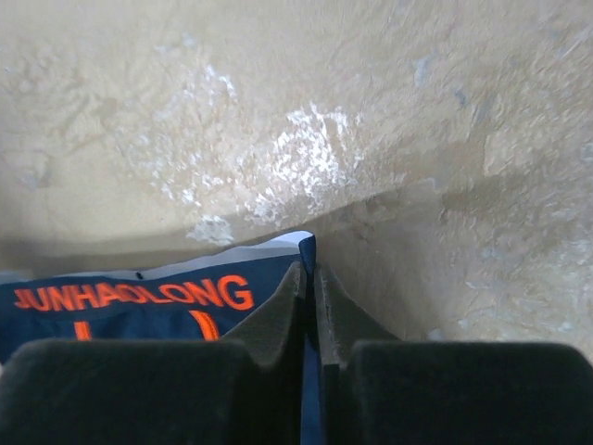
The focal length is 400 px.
Out of the point at (90,267) and the point at (537,209), the one further from the camera is the point at (90,267).
The scene depth at the point at (501,44) is 13.2 centimeters.
From the point at (450,216) to the point at (176,104) it is 14.1 centimeters.
The point at (176,104) lies at roughly 20.4 centimeters from the camera.
Between the point at (119,129) and the point at (4,184), the one more in the foreground is the point at (119,129).
From the viewpoint of this photo, the point at (450,216) is 15.8 centimeters away.
